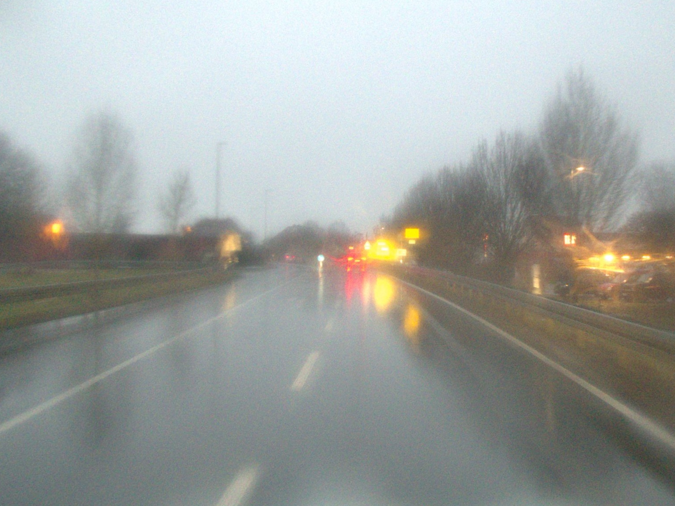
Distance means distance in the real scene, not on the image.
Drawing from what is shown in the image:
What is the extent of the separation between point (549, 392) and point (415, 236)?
35187 mm

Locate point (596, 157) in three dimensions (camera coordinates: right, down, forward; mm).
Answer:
(7659, -2711, 20750)

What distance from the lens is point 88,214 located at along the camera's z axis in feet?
102

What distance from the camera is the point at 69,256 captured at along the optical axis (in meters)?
66.6

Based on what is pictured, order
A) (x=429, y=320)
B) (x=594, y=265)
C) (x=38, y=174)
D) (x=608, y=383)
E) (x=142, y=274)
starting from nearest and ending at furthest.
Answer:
(x=608, y=383) < (x=594, y=265) < (x=429, y=320) < (x=38, y=174) < (x=142, y=274)

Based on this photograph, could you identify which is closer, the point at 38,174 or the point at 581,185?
the point at 581,185

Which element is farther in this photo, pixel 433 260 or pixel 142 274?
pixel 142 274

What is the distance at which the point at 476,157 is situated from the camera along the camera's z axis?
33.4m

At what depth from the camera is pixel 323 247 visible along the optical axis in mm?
69702

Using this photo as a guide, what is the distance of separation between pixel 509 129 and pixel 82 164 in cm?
1938

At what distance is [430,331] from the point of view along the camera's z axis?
158 feet

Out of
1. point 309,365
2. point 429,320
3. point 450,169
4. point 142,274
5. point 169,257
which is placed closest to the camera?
point 309,365

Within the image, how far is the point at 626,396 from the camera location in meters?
7.64

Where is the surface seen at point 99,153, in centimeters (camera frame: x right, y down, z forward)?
(-1012, -405, 3099)

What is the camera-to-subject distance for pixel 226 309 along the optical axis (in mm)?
71673

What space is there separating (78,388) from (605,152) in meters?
17.6

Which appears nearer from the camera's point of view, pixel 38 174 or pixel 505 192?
pixel 505 192

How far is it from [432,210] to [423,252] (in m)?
2.83

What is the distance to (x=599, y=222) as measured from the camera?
72.1 feet

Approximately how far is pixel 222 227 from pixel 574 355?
207ft

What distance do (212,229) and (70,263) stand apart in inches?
661

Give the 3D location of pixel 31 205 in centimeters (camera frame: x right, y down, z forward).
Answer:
(-2130, -317, 5109)

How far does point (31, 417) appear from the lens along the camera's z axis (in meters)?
6.82
